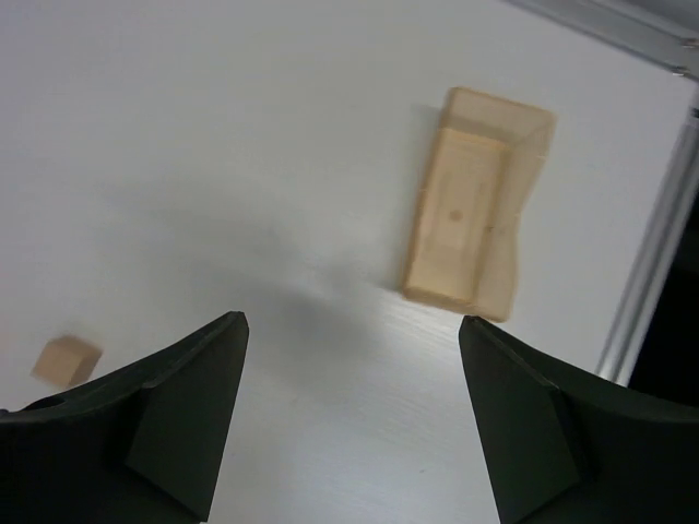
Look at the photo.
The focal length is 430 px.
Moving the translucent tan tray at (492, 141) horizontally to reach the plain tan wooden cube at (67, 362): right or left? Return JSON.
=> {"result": "left"}
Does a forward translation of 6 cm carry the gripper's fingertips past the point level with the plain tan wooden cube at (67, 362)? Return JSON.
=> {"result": false}
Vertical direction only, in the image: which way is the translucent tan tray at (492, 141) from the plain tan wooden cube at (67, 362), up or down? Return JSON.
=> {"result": "up"}
